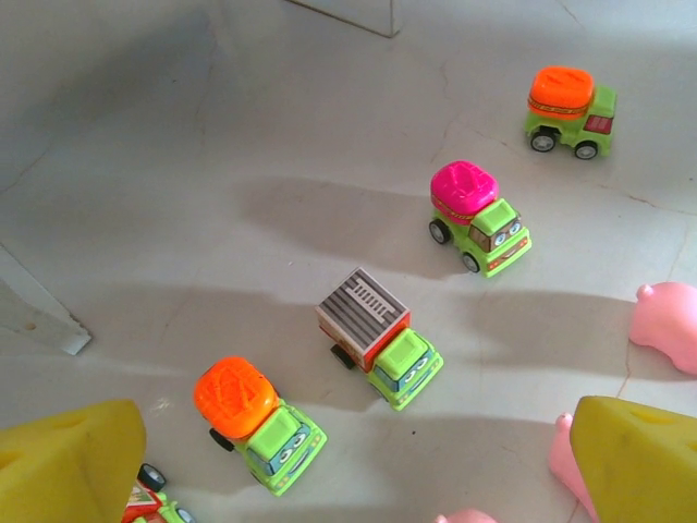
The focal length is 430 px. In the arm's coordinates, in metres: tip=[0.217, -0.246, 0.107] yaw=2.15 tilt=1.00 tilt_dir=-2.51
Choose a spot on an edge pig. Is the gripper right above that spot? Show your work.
Edge pig: pixel (667, 325)
Spot straight below the gripper: (376, 466)
Gap right in the image ≈ 0.117 m
Gap up in the image ≈ 0.046 m
Image right, in the arm's axes = (cos(yaw), sin(yaw)) = (cos(2.15), sin(2.15)) = (-0.547, 0.837)
Image up, in the arm's axes = (-sin(yaw), cos(yaw)) = (-0.837, -0.547)
Move = gap right × image right + gap up × image up = 0.117 × (-0.547, 0.837) + 0.046 × (-0.837, -0.547) = (-0.103, 0.073) m
New position = tip + move = (0.217, -0.246) + (-0.103, 0.073) = (0.114, -0.173) m
Length of the move = √((-0.103)² + 0.073²) = 0.126 m
Lined up (within 0.02 m)? 0.126 ≥ 0.02, so no
